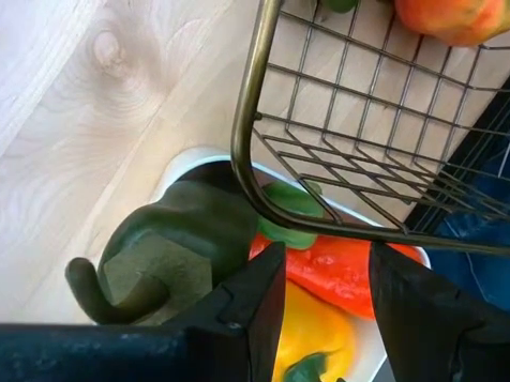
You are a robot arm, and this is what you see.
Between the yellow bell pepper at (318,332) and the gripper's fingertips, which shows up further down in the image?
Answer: the yellow bell pepper at (318,332)
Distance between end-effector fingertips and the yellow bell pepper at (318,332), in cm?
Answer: 7.7
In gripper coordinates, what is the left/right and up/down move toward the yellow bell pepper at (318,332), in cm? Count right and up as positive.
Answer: [0.6, -6.5]
